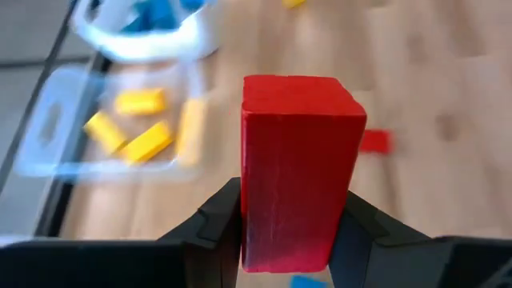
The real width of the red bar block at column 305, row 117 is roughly 2.9 cm.
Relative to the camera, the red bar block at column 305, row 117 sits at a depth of 6.0 cm.
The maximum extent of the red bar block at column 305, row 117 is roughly 6.5 cm.
